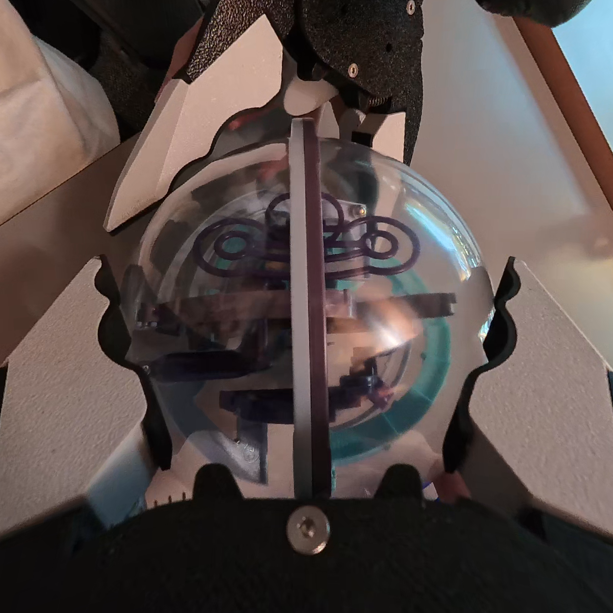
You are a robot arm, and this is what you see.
Estimate depth: pixel (x=334, y=205). Measure in centimeters.
10.9 cm
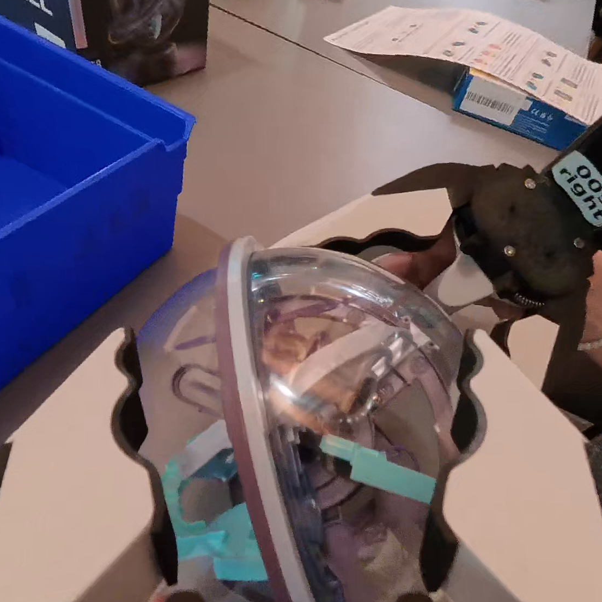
Estimate depth: pixel (x=249, y=52). Measure in centimeters.
64.1 cm
